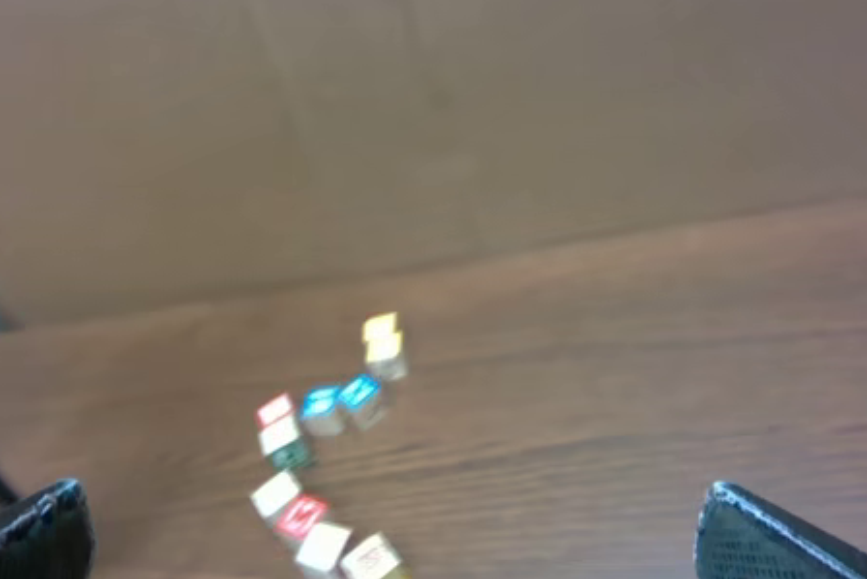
Input: How does the arm need to move the fingertips, in the gripper frame, to reach the block @ <378, 578>? Spell it out.
Output: zero inches to the left, then eleven inches down, then nine inches forward
